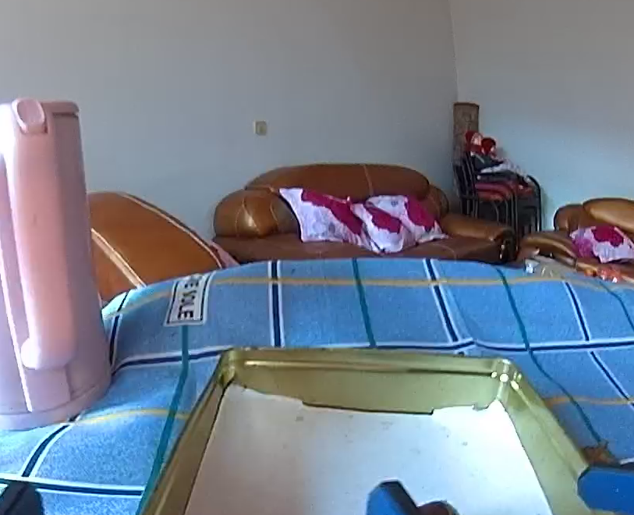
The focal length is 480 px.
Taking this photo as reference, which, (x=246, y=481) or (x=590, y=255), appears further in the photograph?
(x=590, y=255)

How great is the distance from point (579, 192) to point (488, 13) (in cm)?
188.8

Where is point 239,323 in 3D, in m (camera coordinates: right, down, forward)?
(-0.064, 0.055, 0.391)

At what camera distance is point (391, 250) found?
2667mm

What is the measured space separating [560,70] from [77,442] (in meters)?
4.685

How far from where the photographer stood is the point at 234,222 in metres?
2.633

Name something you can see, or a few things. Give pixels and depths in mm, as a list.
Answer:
- pink kettle (13, 271): 230 mm
- gold-rimmed tray (380, 377): 304 mm

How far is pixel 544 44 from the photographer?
381.3 cm

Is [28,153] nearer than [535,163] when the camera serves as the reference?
Yes

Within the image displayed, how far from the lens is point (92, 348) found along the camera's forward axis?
32.1cm

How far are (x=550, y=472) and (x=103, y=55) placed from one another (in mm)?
2593

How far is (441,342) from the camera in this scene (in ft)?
1.305

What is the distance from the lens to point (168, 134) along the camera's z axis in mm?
2528

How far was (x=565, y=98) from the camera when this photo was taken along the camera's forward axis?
377.9 centimetres

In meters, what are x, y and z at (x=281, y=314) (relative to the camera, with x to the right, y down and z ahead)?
(-0.030, 0.048, 0.403)

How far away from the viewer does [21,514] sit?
2.92 inches

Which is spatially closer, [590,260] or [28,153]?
[28,153]

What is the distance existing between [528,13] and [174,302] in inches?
188.16
